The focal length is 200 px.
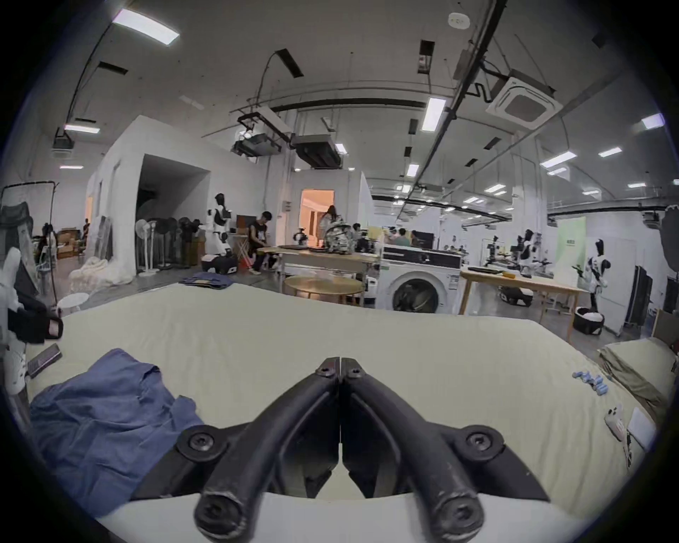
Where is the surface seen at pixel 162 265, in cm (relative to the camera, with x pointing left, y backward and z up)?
(382.2, -323.9, 13.5)

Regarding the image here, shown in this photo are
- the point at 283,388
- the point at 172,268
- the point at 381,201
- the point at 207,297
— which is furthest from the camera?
the point at 381,201

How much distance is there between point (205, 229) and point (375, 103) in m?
4.06

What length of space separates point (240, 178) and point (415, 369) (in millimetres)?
6225

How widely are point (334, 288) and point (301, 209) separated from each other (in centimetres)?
540.3

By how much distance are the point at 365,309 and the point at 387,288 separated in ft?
1.78

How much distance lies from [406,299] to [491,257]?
5.78 metres

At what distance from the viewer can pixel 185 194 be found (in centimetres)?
415.3

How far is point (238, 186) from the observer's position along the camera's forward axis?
4.99 m

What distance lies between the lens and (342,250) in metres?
1.60

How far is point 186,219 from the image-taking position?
3.81m

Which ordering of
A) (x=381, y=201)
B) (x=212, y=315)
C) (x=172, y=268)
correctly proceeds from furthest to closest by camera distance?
(x=381, y=201) → (x=172, y=268) → (x=212, y=315)

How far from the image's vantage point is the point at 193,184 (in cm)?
405.8

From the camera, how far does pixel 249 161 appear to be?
5.23 m

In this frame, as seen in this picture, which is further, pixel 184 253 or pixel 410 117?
pixel 410 117

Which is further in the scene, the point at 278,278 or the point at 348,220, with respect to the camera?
the point at 348,220

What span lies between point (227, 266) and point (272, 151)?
4.04m

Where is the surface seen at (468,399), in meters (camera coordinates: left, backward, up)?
(-0.291, -0.331, -0.289)

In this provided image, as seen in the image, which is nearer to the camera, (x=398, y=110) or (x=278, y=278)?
(x=278, y=278)

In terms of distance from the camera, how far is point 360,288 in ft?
5.80

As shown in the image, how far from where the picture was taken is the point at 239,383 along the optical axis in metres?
0.35

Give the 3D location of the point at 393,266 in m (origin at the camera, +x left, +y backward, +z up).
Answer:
(-0.368, -1.350, 0.036)

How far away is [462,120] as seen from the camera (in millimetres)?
4397
